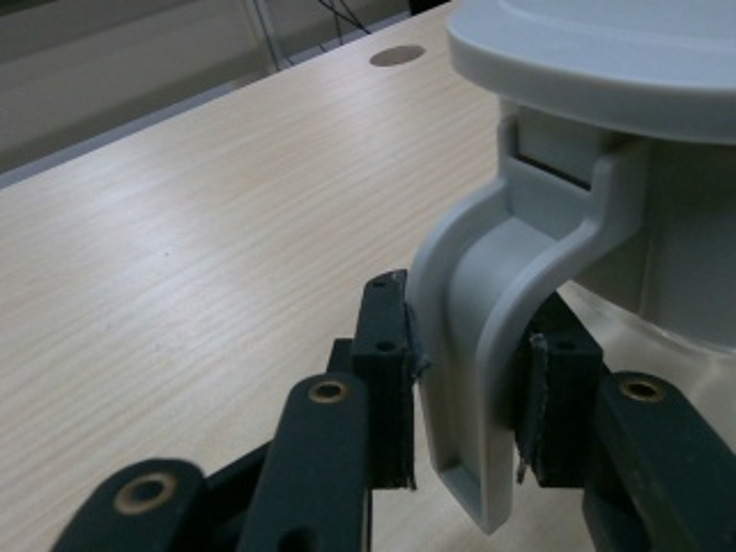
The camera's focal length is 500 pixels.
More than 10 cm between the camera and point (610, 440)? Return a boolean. false
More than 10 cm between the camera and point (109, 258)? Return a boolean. true
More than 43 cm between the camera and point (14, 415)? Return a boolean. false
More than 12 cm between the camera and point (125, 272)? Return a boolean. true
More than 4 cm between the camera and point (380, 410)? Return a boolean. true
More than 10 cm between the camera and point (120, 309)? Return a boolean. true
